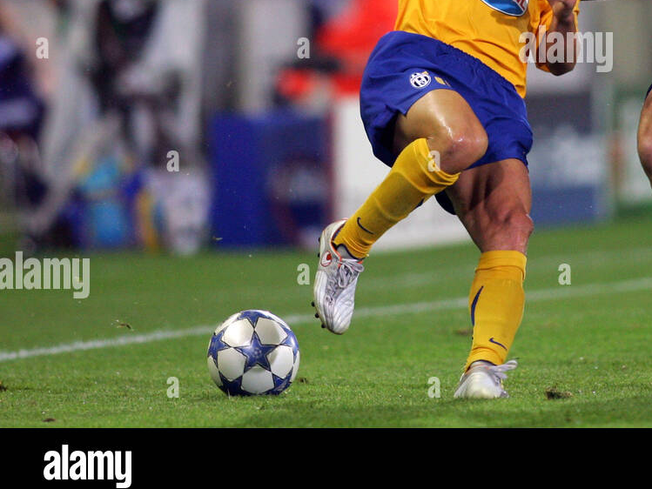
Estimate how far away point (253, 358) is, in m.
5.289
